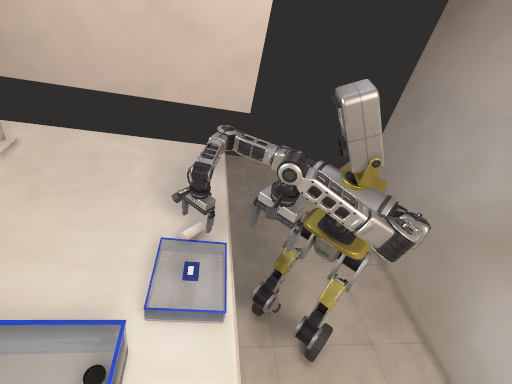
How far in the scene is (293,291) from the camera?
1952mm

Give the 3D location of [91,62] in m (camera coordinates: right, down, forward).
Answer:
(-1.008, -0.794, 1.831)

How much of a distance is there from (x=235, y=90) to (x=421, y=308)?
1.87 m

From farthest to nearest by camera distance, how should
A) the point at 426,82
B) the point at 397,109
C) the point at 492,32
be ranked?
the point at 397,109
the point at 426,82
the point at 492,32

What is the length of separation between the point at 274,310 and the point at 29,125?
1.57 metres

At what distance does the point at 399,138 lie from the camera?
2.25 meters

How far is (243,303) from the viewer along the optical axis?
1.81m

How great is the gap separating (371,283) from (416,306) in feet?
1.01

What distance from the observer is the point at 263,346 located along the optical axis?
1625mm

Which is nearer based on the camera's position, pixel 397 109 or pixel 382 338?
pixel 382 338

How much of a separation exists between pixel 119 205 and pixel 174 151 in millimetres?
481

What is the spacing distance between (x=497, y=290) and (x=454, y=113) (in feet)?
3.31

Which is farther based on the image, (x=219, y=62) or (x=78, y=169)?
(x=219, y=62)

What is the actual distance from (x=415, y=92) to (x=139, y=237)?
2078 millimetres

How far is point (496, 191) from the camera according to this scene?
4.936ft

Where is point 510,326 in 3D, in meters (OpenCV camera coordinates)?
(1.180, 0.624, 1.385)

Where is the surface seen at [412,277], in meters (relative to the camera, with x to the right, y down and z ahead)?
(1.049, 0.573, 2.002)

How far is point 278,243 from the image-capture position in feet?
7.46

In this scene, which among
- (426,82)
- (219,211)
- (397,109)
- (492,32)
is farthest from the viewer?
(397,109)

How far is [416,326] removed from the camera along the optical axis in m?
1.93

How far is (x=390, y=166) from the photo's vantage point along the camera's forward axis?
232.7 centimetres

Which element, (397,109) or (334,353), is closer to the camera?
(334,353)

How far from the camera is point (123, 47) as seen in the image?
180.2cm
